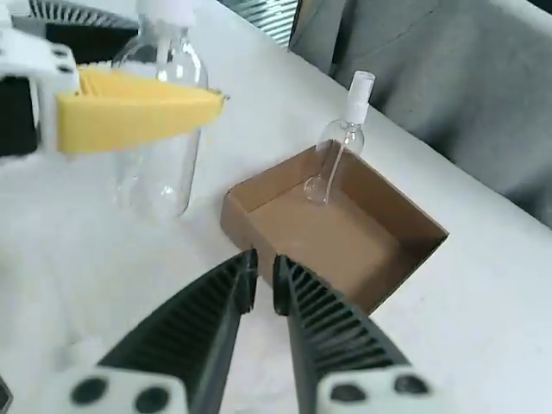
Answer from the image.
How much is the distance from point x=50, y=29 to point x=97, y=228? Report lengths in millimetres. Number only.
227
How far off is point x=4, y=393 from point x=379, y=45? Report lengths in millimetres. Number only.
523
Distance of point x=97, y=228 from the lens? Report lengths in millimetres. Number only.
344
How far into the scene is point x=329, y=73, counting from the camera? Report lengths in millimetres. Number only.
580
